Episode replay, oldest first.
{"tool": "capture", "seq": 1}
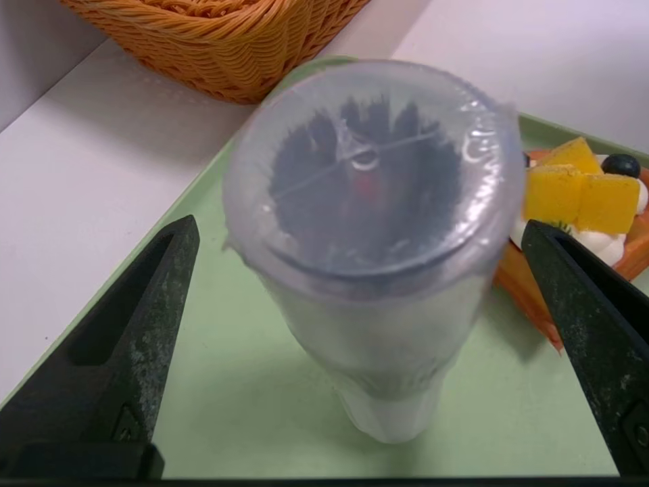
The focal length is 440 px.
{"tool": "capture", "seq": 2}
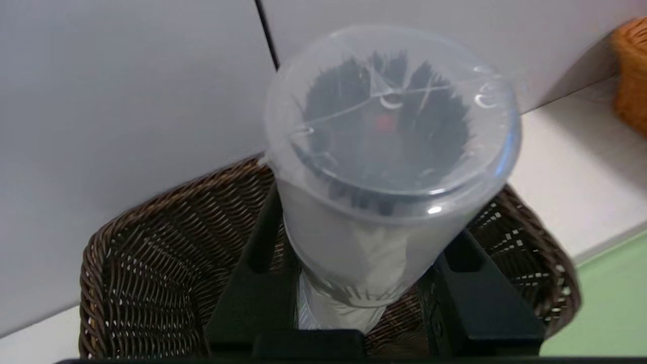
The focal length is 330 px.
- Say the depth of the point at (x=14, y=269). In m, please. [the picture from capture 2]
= 0.256
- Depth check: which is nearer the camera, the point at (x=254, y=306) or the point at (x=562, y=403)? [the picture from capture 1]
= point at (x=562, y=403)
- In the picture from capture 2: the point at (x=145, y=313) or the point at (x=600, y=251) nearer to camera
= point at (x=145, y=313)
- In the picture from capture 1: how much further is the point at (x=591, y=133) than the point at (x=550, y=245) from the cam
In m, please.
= 0.128
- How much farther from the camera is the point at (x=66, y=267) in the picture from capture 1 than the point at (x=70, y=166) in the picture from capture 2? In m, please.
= 0.036
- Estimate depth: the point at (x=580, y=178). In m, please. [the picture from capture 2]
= 0.336
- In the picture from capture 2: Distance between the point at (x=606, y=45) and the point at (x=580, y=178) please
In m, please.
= 0.148
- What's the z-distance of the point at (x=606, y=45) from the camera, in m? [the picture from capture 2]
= 0.348
